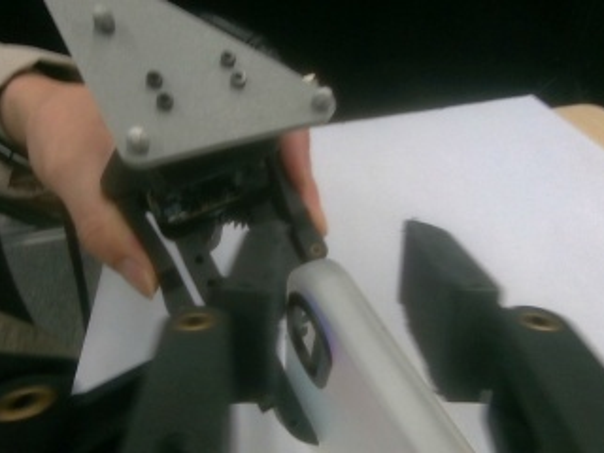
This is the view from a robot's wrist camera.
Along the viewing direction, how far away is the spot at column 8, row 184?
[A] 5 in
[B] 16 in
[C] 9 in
[C] 9 in
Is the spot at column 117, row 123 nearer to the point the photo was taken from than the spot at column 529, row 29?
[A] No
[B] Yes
[B] Yes
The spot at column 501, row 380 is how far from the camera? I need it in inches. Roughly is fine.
3 in.
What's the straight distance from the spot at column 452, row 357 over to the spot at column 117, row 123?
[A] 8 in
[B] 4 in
[B] 4 in
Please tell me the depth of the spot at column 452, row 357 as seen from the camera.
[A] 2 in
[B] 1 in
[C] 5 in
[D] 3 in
[D] 3 in
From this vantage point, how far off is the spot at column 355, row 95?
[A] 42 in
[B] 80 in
[A] 42 in
